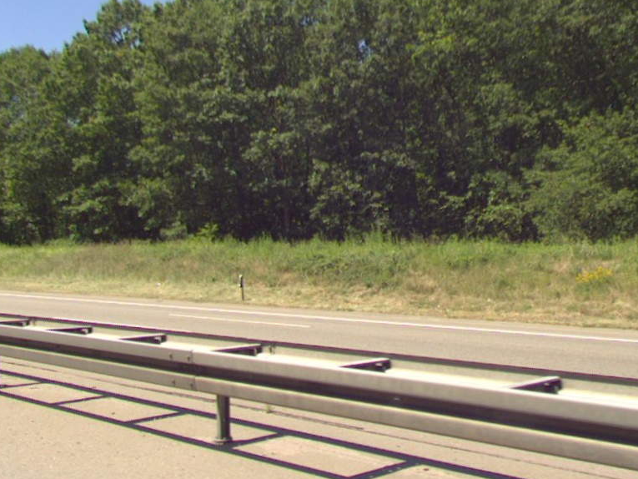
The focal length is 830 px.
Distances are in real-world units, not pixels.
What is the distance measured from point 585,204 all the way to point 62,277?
30631mm

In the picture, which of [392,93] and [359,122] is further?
[359,122]

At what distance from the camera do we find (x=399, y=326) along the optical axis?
2378 cm

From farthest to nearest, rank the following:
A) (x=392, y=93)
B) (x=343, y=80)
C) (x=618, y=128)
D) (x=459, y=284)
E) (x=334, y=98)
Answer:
(x=334, y=98) > (x=392, y=93) > (x=343, y=80) > (x=618, y=128) > (x=459, y=284)

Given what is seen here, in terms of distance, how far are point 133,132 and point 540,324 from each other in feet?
173

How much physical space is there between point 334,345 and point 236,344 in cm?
190

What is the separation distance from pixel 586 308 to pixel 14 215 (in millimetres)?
62331

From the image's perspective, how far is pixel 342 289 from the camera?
33.7 meters

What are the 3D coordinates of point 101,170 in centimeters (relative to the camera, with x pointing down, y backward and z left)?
(-573, -7289, 1869)

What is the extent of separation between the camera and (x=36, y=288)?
50.2 meters

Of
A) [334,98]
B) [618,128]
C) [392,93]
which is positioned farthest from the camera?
[334,98]

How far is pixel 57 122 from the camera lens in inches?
2871

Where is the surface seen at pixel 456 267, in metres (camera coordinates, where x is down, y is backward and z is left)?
(1.03, -31.79, -5.32)

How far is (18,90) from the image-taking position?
76.9 meters

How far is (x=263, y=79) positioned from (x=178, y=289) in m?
22.4

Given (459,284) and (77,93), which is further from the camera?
(77,93)

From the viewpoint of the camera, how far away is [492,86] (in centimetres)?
4630

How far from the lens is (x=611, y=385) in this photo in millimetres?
10826

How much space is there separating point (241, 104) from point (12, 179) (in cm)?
2693

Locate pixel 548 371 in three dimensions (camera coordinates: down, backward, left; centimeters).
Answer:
(190, -1219, -341)

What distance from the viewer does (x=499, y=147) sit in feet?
176

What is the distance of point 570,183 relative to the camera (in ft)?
114

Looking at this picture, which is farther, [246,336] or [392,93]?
[392,93]
